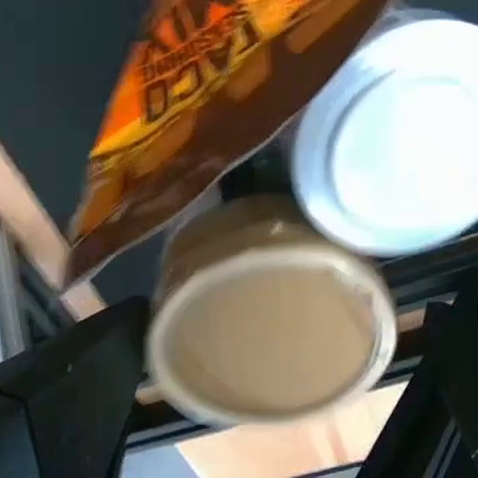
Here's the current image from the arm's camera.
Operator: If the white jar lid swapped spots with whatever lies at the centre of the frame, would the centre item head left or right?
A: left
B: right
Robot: B
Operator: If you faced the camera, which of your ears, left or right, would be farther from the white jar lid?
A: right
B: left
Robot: A
